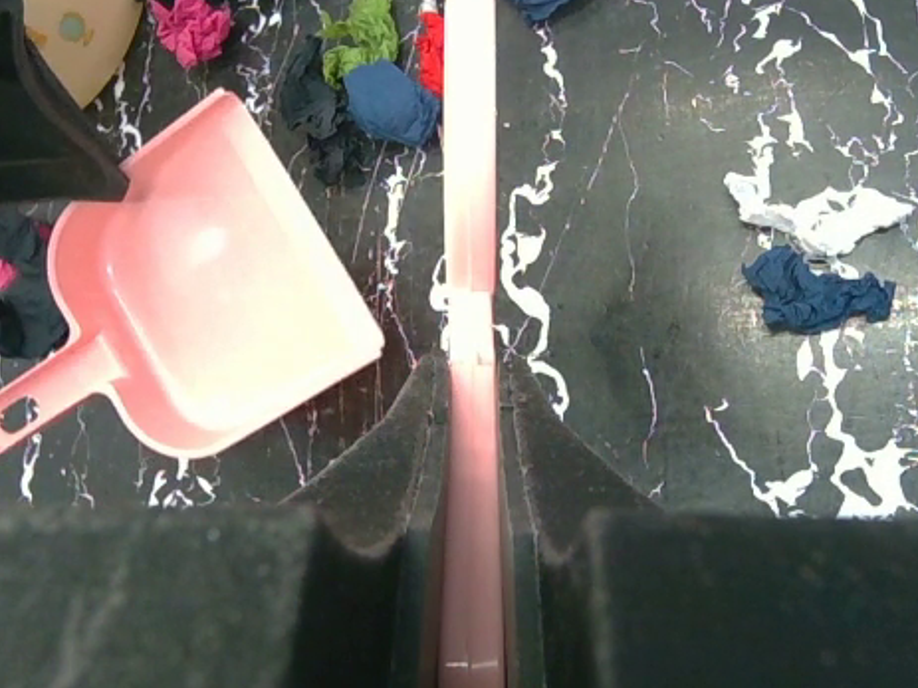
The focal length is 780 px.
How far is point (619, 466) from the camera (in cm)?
35.3
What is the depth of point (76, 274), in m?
0.37
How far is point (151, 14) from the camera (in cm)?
52.6
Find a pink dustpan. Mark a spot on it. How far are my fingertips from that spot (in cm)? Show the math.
Where the fingertips would meet: pixel (477, 375), depth ≈ 14.9 cm
Pink dustpan: pixel (213, 308), depth ≈ 37.7 cm
Forward = object depth - fingertip depth = 37.7 - 14.9 = 22.8 cm
Right of the fingertips ≈ -13.1 cm
Down from the fingertips ≈ -0.2 cm
Total distance = √(forward² + right² + down²) = √(22.8² + (-13.1)² + (-0.2)²) = 26.3 cm
